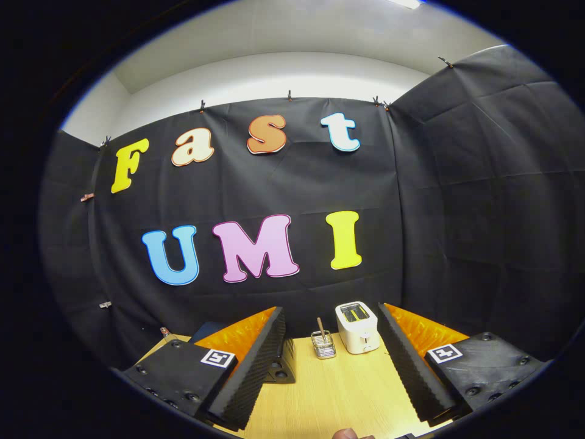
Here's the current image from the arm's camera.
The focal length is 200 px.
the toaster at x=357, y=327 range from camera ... 52 centimeters
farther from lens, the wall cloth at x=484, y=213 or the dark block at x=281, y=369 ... the wall cloth
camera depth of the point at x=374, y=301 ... 87 centimeters
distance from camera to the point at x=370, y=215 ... 90 centimeters
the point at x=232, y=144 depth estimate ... 87 centimeters
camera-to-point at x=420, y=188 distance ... 82 centimeters
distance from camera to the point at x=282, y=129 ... 91 centimeters
